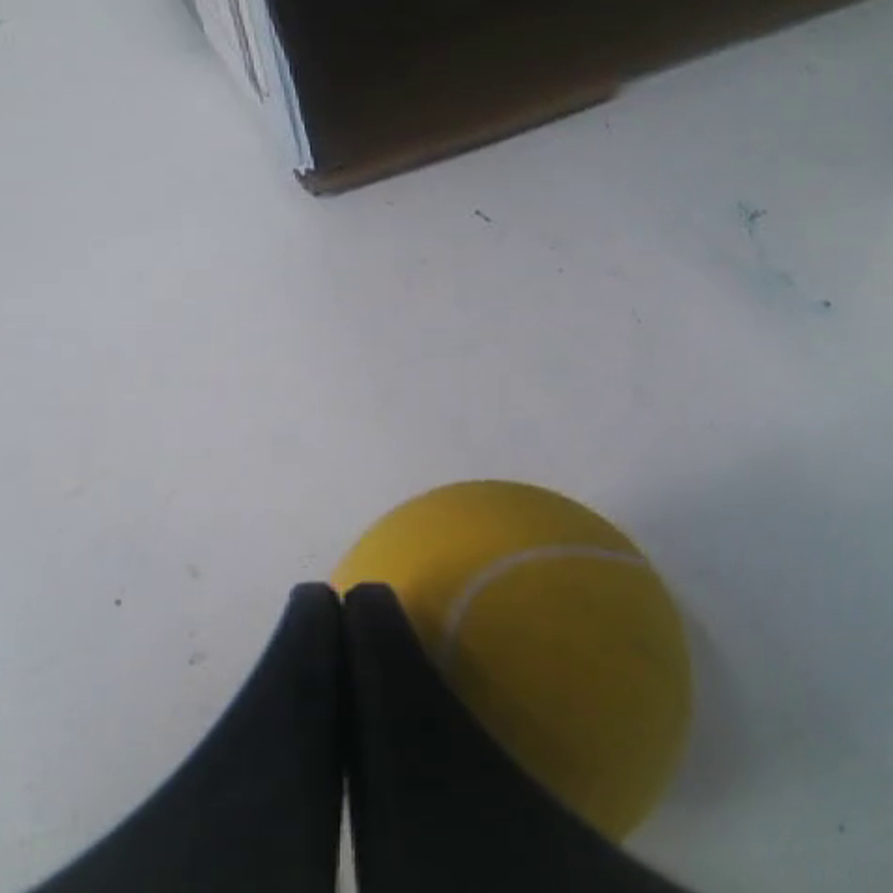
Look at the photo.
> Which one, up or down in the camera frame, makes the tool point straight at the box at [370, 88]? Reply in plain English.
As shown by the wrist cam, the gripper reaches the box at [370, 88] in aim by moving up.
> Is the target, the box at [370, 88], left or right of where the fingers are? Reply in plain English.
For alignment with the box at [370, 88], the direction of travel is right.
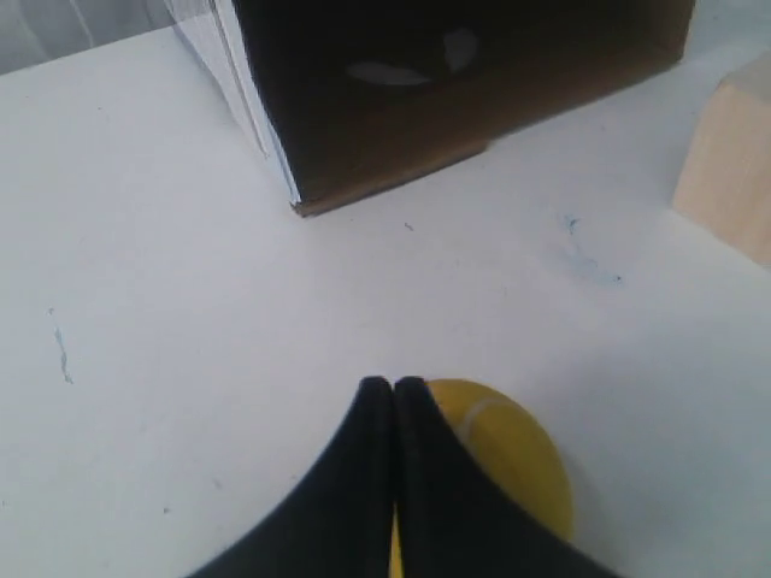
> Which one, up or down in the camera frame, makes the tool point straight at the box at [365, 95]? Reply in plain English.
As shown by the wrist cam, the gripper reaches the box at [365, 95] in aim by moving up.
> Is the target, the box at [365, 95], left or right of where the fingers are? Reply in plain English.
For alignment with the box at [365, 95], the direction of travel is left.
